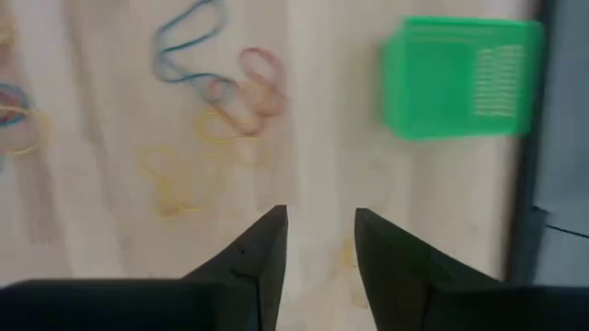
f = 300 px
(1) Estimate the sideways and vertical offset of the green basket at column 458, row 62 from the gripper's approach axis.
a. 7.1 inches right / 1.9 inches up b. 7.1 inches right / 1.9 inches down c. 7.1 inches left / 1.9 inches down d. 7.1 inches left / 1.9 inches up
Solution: a.
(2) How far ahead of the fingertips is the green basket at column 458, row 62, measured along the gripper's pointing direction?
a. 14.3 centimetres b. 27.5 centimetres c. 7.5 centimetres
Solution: b.
